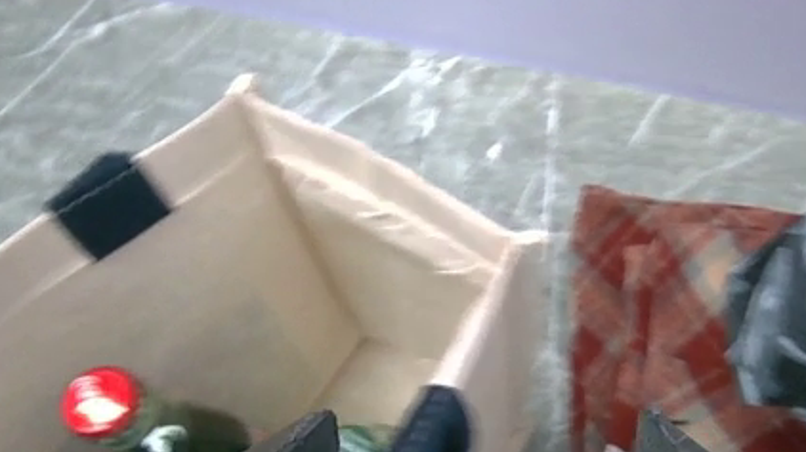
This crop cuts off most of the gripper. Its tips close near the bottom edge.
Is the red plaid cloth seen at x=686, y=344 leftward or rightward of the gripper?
right
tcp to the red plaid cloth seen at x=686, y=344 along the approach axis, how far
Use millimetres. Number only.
240
